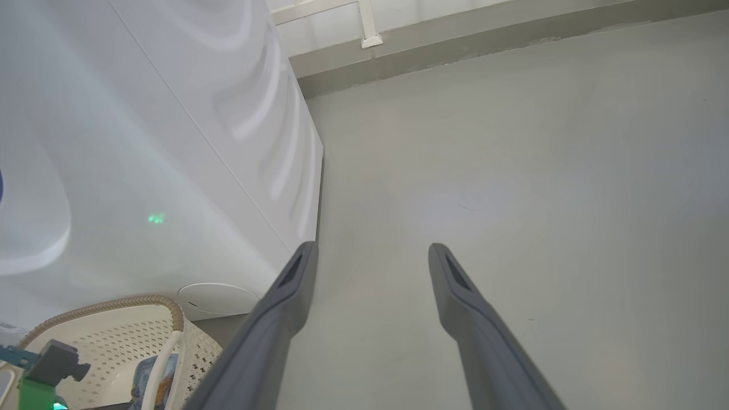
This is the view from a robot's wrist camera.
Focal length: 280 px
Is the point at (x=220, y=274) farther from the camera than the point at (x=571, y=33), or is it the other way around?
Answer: The point at (x=571, y=33)
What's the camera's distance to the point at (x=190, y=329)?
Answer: Approximately 31.4 cm
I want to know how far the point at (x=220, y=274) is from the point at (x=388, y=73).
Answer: Approximately 66.9 cm
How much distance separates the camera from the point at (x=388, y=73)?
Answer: Approximately 76.2 cm
